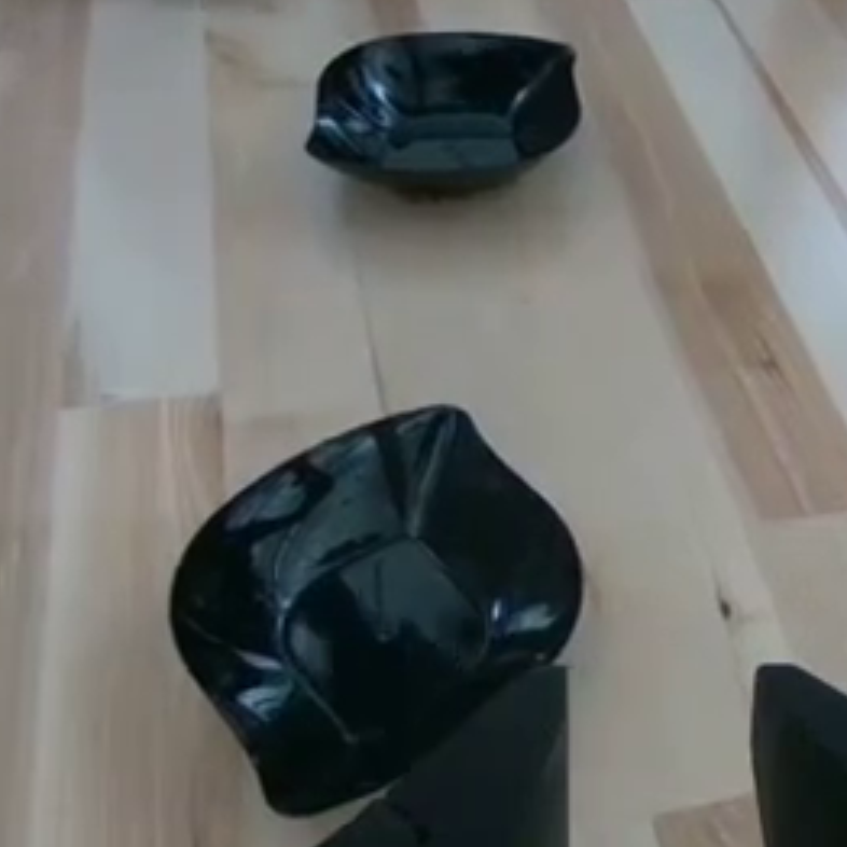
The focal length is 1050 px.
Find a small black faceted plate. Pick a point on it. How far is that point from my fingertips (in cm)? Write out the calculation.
Where the fingertips would meet: at (670, 720), depth ≈ 11.0 cm
Small black faceted plate: at (376, 593), depth ≈ 23.7 cm
Forward = object depth - fingertip depth = 23.7 - 11.0 = 12.7 cm
Right of the fingertips ≈ -5.5 cm
Down from the fingertips ≈ -0.6 cm
Distance = √(forward² + right² + down²) = √(12.7² + (-5.5)² + (-0.6)²) = 13.9 cm
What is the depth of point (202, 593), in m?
0.229
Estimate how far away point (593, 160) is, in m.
0.384
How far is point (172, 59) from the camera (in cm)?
40.2
